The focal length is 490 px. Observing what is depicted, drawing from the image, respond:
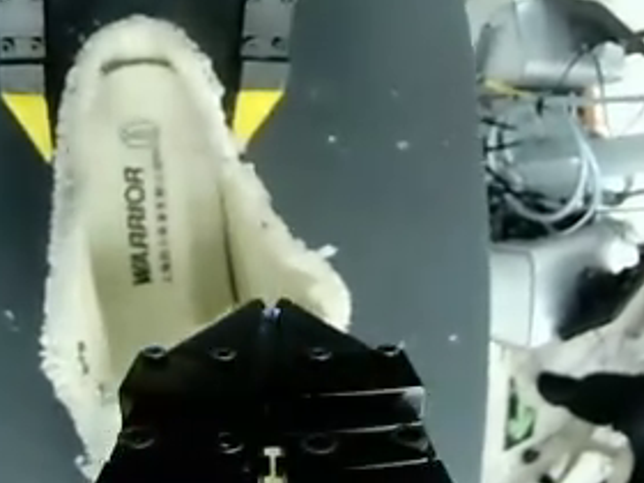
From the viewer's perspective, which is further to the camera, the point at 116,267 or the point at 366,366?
the point at 116,267

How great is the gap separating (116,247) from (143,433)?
13.3 cm

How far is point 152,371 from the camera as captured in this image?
8.6 centimetres

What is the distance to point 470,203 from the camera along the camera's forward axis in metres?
0.302

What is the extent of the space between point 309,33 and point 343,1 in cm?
3.2

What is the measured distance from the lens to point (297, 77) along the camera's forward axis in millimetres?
244

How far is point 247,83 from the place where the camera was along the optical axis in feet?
0.627

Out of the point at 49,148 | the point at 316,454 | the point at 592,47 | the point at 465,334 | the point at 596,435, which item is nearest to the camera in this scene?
the point at 316,454

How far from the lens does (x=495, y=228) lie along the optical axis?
1088 millimetres

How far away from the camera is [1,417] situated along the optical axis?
0.196 metres

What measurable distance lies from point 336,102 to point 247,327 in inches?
7.16

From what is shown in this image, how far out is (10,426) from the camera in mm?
198

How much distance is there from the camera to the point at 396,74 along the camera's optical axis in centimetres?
27.1

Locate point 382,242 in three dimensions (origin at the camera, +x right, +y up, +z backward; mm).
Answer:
(34, -1, -275)

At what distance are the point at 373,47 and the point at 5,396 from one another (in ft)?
0.905

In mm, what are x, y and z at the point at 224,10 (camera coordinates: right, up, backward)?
(-49, 117, -224)

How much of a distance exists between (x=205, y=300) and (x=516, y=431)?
5.148ft

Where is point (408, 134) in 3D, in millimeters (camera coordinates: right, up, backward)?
(51, 61, -277)

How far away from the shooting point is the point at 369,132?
10.45 inches

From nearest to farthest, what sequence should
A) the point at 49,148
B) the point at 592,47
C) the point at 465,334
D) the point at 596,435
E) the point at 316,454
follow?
the point at 316,454
the point at 49,148
the point at 465,334
the point at 592,47
the point at 596,435

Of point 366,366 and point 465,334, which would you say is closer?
point 366,366

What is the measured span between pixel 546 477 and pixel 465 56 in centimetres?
180.8

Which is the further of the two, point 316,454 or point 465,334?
point 465,334
